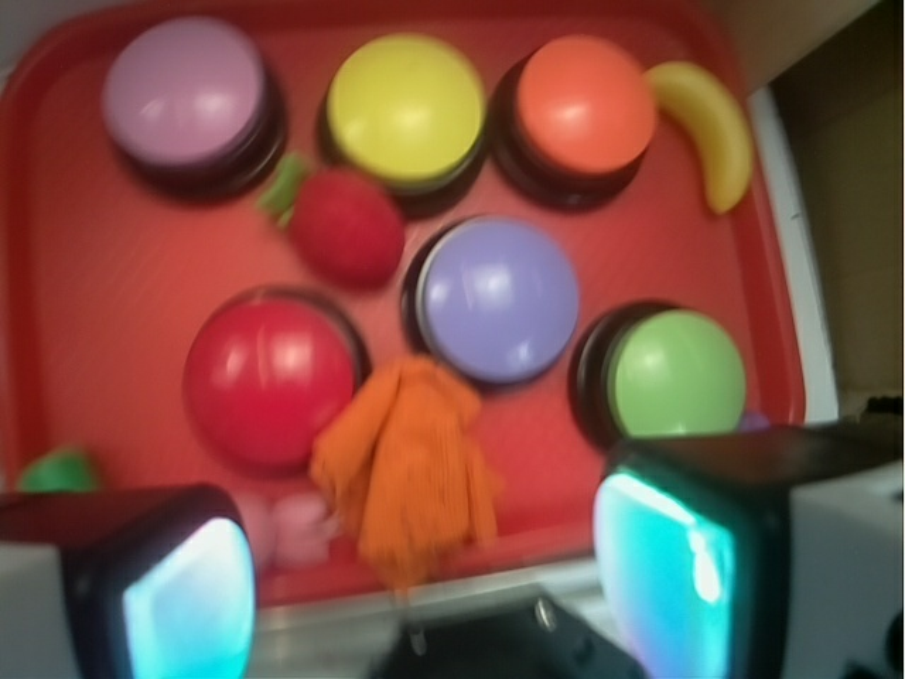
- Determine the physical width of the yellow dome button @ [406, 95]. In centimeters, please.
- I'd put it at 7.0cm.
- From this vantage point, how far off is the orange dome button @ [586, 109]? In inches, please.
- Somewhere near 8.5in.
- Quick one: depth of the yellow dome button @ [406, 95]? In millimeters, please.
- Roughly 202mm.
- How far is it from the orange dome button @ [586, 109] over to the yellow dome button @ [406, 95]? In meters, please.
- Best guess: 0.085m.
